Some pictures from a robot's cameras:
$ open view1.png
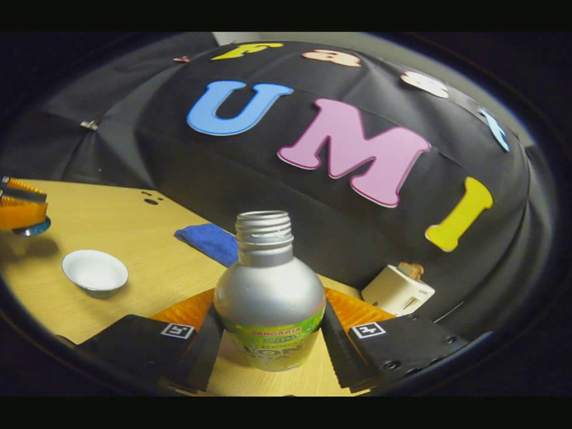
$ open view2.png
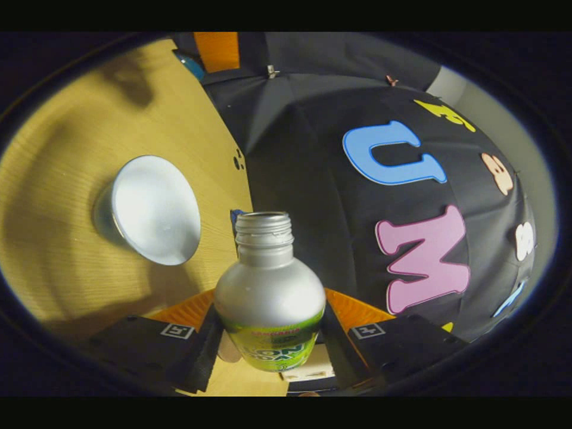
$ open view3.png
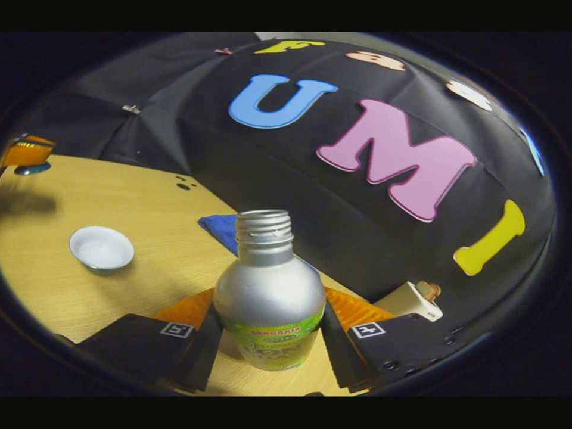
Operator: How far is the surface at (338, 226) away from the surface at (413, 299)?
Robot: about 32.6 cm
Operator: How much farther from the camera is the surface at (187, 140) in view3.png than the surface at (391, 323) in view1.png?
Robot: 47.8 cm
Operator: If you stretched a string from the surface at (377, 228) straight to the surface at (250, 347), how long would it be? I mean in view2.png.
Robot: about 48.3 cm
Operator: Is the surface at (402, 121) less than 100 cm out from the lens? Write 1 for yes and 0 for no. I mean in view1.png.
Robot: 1
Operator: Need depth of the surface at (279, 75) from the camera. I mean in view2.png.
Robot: about 46.8 cm
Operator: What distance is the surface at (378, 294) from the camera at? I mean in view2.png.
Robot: about 44.0 cm
